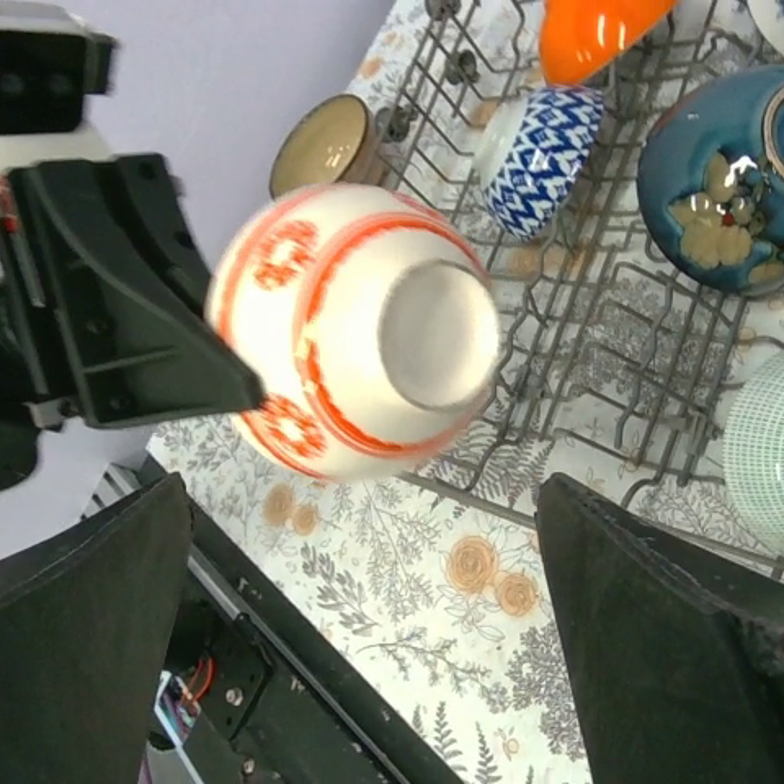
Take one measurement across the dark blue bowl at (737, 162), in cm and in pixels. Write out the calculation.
True size ≈ 11.2 cm
Edges: (723, 289), (761, 67)
Size in pixels = sqrt((761 - 723)^2 + (289 - 67)^2) = 225 px
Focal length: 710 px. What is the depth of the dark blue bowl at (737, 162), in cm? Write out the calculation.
Distance from the camera = focal length * true size / size in pixels = 710 * 11.2 / 225 = 35.3 cm
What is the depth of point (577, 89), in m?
0.47
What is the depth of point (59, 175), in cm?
25.3
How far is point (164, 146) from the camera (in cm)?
78.1
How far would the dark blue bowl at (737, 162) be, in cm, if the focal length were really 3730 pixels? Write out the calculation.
Distance from the camera = focal length * true size / size in pixels = 3730 * 11.2 / 225 = 185.7 cm
